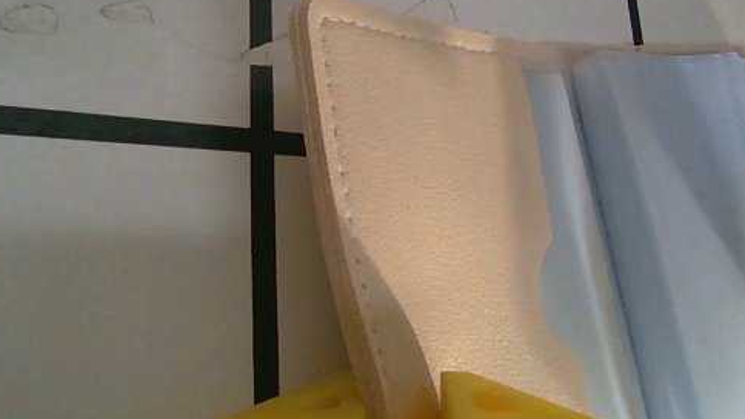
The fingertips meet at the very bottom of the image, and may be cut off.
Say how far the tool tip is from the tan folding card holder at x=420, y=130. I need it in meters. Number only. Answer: 0.043
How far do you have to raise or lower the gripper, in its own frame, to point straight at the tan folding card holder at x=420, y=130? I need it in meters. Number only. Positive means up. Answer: 0.034
